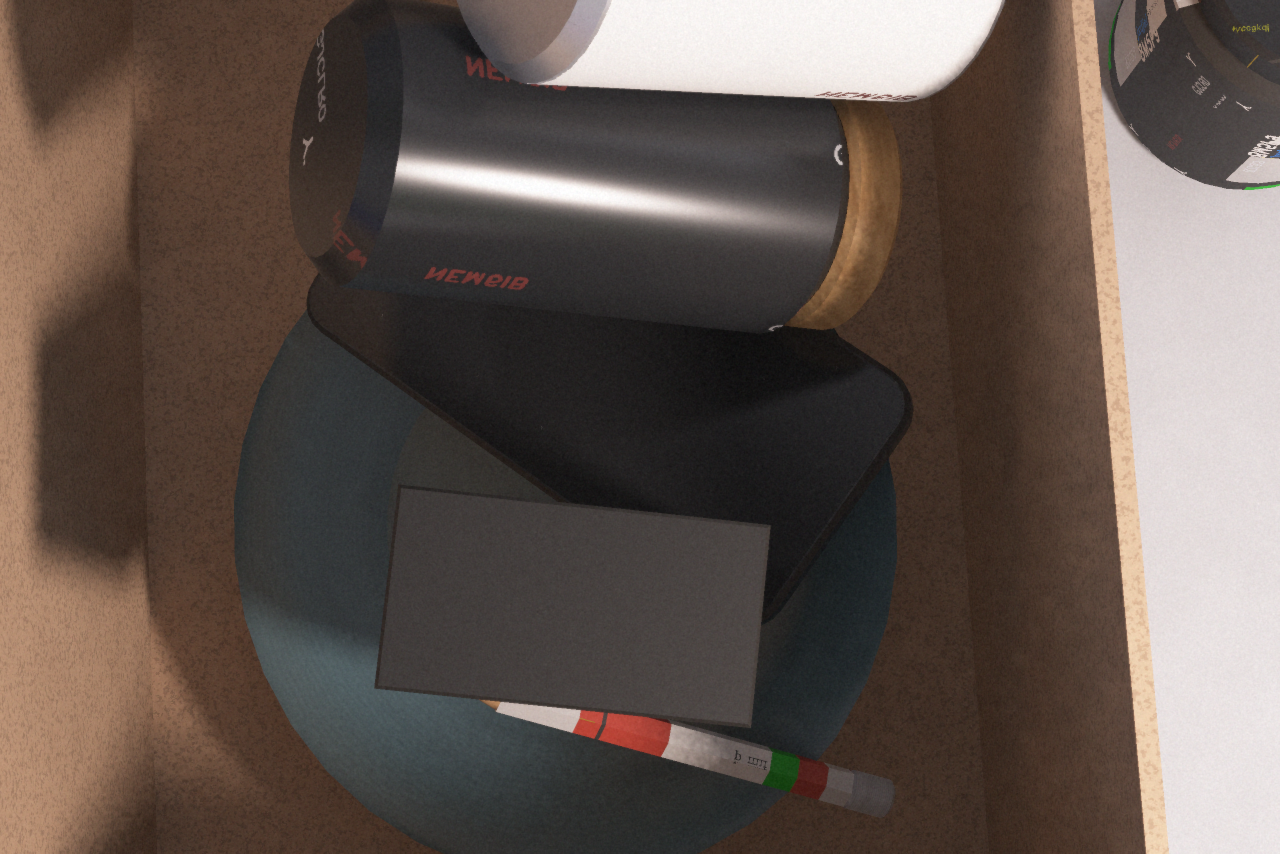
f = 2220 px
As for the pencil seen at x=719, y=755 and the box seen at x=573, y=606, the farther away is the pencil.
Based on the photo, the length of the box seen at x=573, y=606 is estimated at 8.2 cm.
Width-wise, the box seen at x=573, y=606 comes in at 4.4 cm.
The jar seen at x=581, y=185 has a depth from the camera of 49.8 cm.
